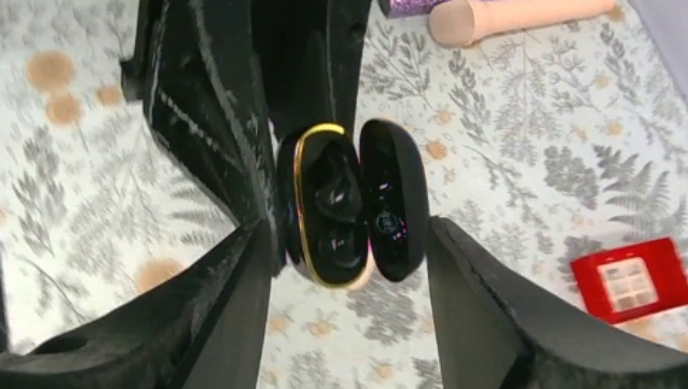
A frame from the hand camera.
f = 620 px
Which one is less deep in the scene, pixel (188, 6) or pixel (437, 30)?
pixel (188, 6)

Estimate the distance between the camera and pixel (128, 37).
563 mm

distance from pixel (393, 342) to pixel (437, 30)?
315 mm

Which of pixel (182, 51) or pixel (603, 246) is the shorter distance from the camera?
pixel (182, 51)

Distance of pixel (343, 73) from the lens?
222 mm

Say the depth of pixel (393, 342).
523 mm

Give an estimate of the distance between pixel (182, 51) and pixel (128, 37).
391 mm

